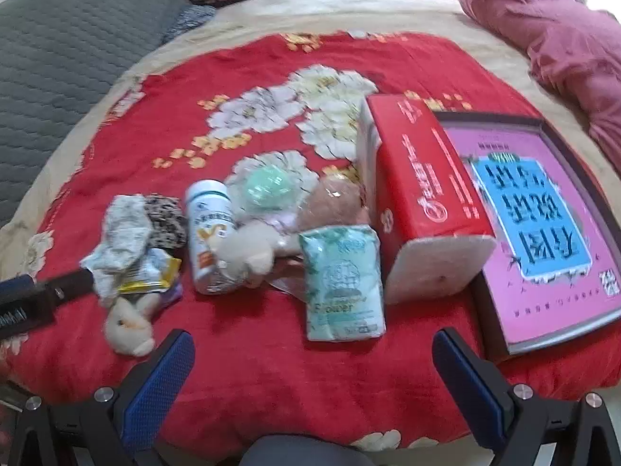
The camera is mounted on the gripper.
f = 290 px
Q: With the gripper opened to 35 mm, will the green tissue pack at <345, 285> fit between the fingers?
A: no
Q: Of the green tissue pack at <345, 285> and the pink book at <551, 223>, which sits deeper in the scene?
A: I think the pink book.
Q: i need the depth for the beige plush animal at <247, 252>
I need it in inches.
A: 8.1 in from the camera.
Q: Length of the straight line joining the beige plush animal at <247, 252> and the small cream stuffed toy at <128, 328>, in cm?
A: Around 13.8 cm, point to point.
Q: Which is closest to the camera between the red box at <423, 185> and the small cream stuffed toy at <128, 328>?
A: the red box
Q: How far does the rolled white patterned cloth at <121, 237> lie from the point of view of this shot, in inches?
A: It's roughly 9.1 in from the lens.
